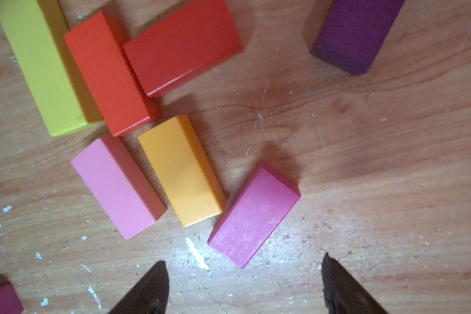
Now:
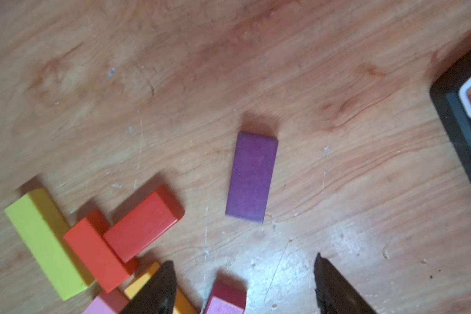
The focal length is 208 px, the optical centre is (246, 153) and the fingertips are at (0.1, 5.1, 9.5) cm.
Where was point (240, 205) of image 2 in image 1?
[336, 46]
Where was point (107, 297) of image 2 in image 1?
[111, 144]
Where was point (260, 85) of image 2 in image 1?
out of view
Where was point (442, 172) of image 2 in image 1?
out of view
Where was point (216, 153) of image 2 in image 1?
out of view
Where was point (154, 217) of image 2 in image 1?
[198, 40]
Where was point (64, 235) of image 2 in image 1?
[65, 37]
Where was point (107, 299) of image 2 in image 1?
[110, 146]
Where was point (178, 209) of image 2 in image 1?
[235, 40]
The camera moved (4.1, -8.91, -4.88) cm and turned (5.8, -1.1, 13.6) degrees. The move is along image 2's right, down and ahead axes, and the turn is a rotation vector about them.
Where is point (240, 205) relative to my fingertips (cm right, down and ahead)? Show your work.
Match in image 1: (336, 46)
Lens distortion: small
With the camera's turn undone = (336, 46) rotated by (-5.8, 1.1, -13.6) degrees = (312, 53)
Parallax in y = 53 − 205 = -152 px
Pixels from centre = 53 − 153 = -100 px
Depth = (focal length × move down − pixels from centre × move ahead) / parallax = (208 × (-8.91) − (-100) × (-4.88)) / (-152) = (-1853.28 − 488) / (-152) = -2341.28 / (-152) = 15.4 cm
Right of the camera ≈ -0.4 cm
Down from the camera ≈ 3.6 cm
Offset = (right, down, depth) − fingertips = (-0.4, 3.6, 15.4) − (0.1, 5.1, 9.5) = (-0.5, -1.5, 5.9) cm
Between the fingers? no
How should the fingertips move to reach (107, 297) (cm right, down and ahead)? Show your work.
Match in image 1: (111, 144)
Lens distortion: small, but non-square pixels can throw off triangulation
Estimated depth ≈ 18.1 cm
Right of the camera ≈ -12.1 cm
Down from the camera ≈ 11.7 cm
Offset = (right, down, depth) − fingertips = (-12.1, 11.7, 18.1) − (0.1, 5.1, 9.5) = (-12.2, 6.6, 8.6) cm
Between the fingers? no
